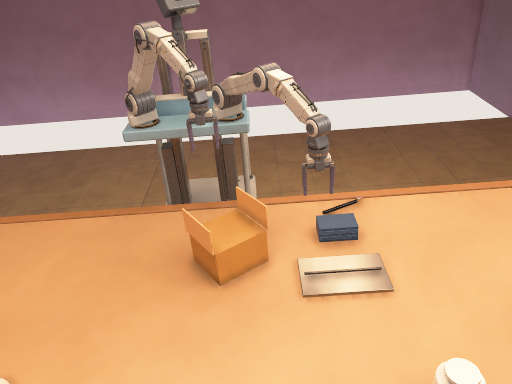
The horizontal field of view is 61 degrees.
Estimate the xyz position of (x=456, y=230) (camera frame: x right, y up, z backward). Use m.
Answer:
(0.728, -0.140, -1.584)

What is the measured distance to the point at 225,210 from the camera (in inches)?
71.69

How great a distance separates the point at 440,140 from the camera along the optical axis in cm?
441.6

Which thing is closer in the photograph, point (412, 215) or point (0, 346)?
point (0, 346)

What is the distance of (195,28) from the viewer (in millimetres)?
5248

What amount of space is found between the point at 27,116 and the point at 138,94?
4737 millimetres

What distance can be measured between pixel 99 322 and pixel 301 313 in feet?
2.002

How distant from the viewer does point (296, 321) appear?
1.265 meters

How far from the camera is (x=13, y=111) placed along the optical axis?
572.5cm

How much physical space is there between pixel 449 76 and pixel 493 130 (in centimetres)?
134.8

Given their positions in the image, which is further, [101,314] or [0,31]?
[0,31]

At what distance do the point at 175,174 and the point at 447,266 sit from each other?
1.336 m

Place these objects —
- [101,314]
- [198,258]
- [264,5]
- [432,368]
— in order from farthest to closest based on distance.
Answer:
1. [264,5]
2. [198,258]
3. [101,314]
4. [432,368]

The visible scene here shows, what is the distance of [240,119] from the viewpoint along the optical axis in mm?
1859

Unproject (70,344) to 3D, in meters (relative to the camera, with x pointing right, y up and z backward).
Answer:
(-0.533, -0.438, -1.253)

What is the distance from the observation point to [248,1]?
5.108m

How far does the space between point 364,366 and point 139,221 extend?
106.9 centimetres

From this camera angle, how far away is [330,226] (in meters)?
1.561

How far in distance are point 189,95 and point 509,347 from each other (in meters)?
1.204

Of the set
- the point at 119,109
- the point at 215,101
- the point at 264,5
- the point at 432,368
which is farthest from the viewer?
the point at 119,109

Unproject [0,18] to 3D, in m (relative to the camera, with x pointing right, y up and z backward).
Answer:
(-3.022, 2.052, -5.158)

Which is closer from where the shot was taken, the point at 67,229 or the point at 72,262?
the point at 72,262

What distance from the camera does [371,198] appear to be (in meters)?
1.817
